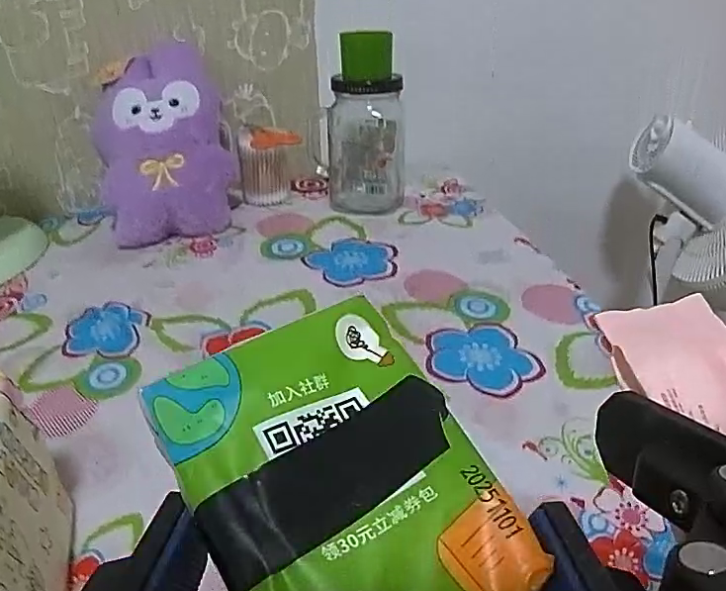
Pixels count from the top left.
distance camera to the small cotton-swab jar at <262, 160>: 63 centimeters.
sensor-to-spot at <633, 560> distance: 26 centimeters.
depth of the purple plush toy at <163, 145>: 56 centimeters.
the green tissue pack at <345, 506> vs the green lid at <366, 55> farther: The green lid.
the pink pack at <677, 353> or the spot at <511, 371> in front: The pink pack at <677, 353>.
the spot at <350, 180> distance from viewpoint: 61 centimeters.
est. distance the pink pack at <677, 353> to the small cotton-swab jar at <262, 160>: 56 centimeters.
